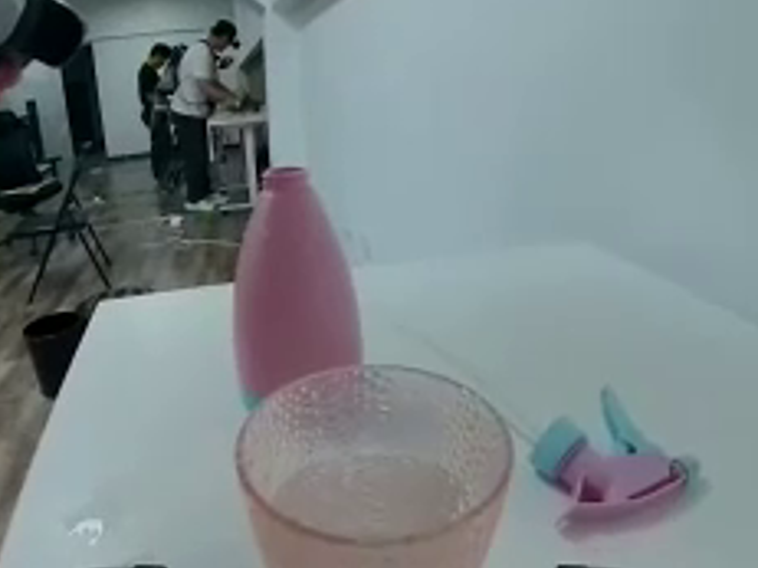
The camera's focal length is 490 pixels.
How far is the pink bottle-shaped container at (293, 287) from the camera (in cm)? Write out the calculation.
Physical span ≈ 7.1 cm
Opposite edges: (233, 289), (350, 269)
Apparent span = √((350 - 233)² + (289 - 269)²) = 119 px
Distance = focal length × physical span / apparent span = 490 × 7.1 / 119 = 29.2 cm
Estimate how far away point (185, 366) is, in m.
0.378
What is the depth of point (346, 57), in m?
1.993
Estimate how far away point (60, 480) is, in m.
0.261
